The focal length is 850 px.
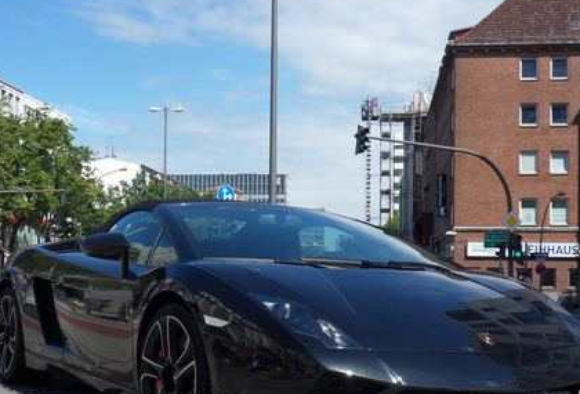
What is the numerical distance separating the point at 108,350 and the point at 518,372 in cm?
237

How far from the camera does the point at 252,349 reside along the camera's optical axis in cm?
361

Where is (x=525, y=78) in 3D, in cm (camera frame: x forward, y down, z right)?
(4931, -674, 1337)

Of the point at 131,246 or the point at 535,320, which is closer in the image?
the point at 535,320

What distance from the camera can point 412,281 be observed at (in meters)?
4.20

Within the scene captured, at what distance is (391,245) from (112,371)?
1785 mm

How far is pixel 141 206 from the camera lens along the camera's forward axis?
5.41 meters

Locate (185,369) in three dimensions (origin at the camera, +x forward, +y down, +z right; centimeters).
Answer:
(402, 82, -49)

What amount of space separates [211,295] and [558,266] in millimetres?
46209

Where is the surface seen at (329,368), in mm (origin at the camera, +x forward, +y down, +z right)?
(3380, 678, 155)

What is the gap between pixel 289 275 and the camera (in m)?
4.01

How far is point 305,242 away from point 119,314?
112 centimetres

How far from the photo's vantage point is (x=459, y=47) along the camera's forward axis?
49791 millimetres

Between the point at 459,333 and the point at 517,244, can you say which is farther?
the point at 517,244

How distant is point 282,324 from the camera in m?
3.58

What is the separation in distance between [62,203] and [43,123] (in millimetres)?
9974

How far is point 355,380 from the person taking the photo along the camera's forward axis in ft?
11.0

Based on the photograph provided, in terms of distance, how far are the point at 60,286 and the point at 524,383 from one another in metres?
3.30

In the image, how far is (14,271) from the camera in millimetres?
6711

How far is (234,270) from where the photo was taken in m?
4.06

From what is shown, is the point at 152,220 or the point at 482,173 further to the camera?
the point at 482,173

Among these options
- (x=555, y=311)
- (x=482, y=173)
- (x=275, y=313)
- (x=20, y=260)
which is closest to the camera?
(x=275, y=313)

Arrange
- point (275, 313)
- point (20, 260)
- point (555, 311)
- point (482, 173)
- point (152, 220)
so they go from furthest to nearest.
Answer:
1. point (482, 173)
2. point (20, 260)
3. point (152, 220)
4. point (555, 311)
5. point (275, 313)
